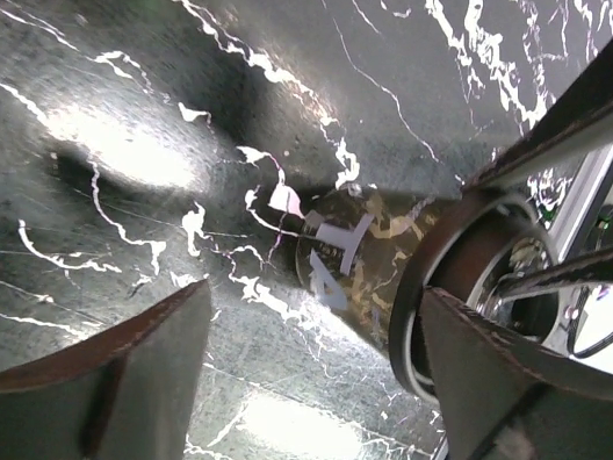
> What's the distance to the spot at (159, 280) from the camera position? In centimeters, please.
approx. 19.9 cm
> What's the distance to the spot at (610, 368) from the camera position? In centimeters, please.
approx. 57.8 cm
> What's the distance to the spot at (125, 347) from the camera position? In centimeters, please.
approx. 8.8 cm
> What's the distance to the spot at (184, 409) from the camera position? In centimeters, please.
approx. 12.0 cm
> What's the distance to the spot at (374, 217) from the camera position? In centimeters, please.
approx. 18.5 cm
> What's the distance to the spot at (588, 83) from the camera position? In centimeters, please.
approx. 12.2 cm
